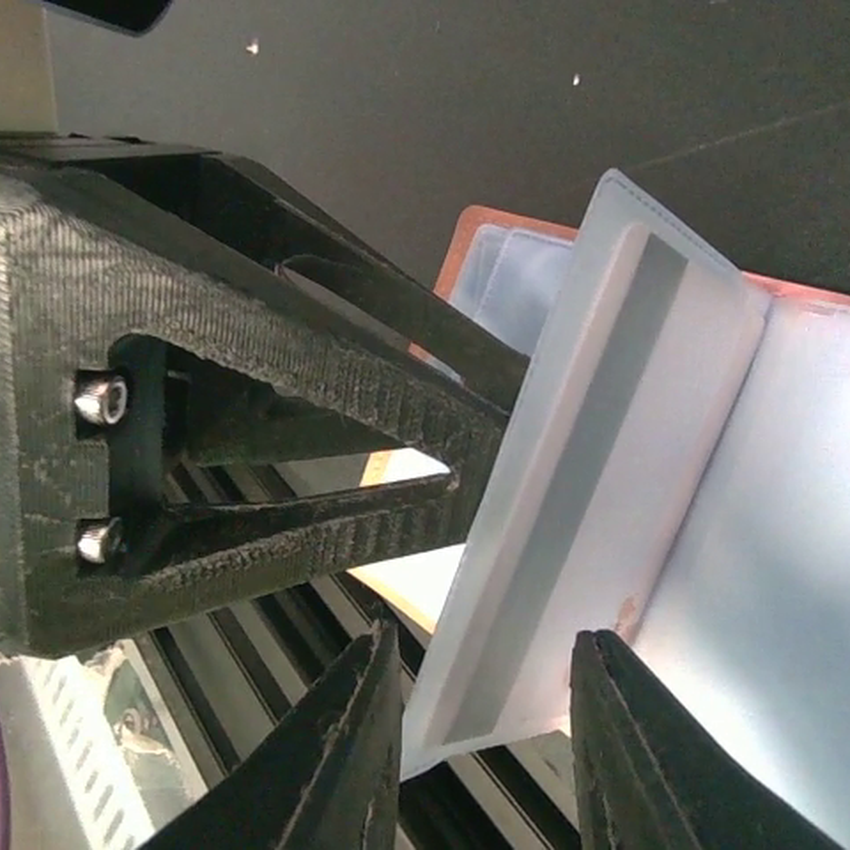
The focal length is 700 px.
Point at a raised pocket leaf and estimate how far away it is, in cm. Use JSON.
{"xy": [597, 443], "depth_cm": 10.7}
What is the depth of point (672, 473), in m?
0.128
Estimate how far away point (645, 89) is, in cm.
16.3
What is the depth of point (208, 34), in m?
0.294
